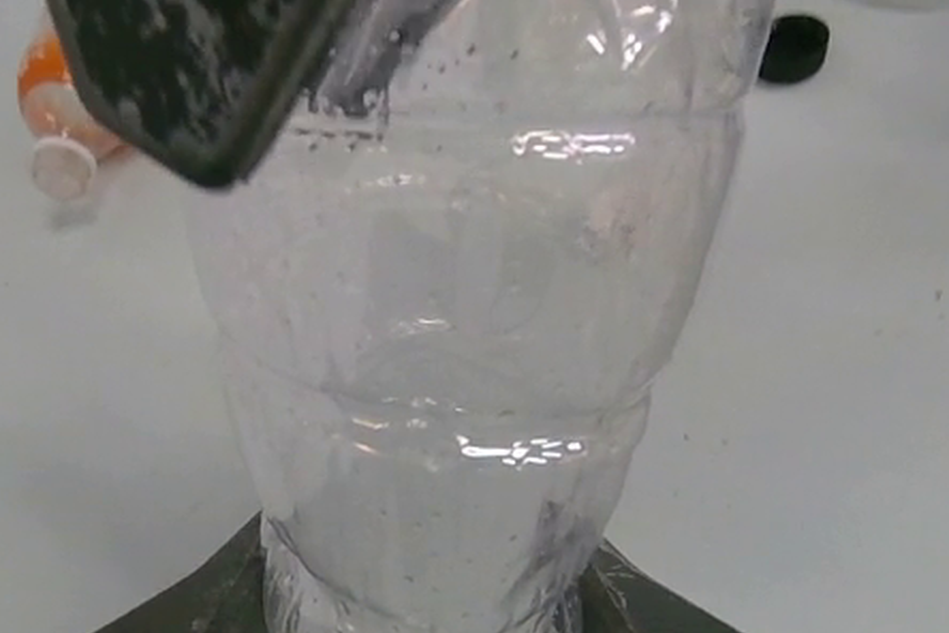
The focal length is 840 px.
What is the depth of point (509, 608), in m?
0.12
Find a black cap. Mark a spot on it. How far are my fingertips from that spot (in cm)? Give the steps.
Where the fingertips would meet: pixel (424, 525), depth ≈ 14.9 cm
Black cap: pixel (794, 48), depth ≈ 34.5 cm
Ahead = object depth − fingertip depth = 34.5 − 14.9 = 19.6 cm
Right of the fingertips ≈ 15.2 cm
Down from the fingertips ≈ -17.5 cm
Straight-line distance = √(ahead² + right² + down²) = √(19.6² + 15.2² + (-17.5)²) = 30.4 cm
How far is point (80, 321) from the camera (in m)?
0.41
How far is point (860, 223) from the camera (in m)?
0.31
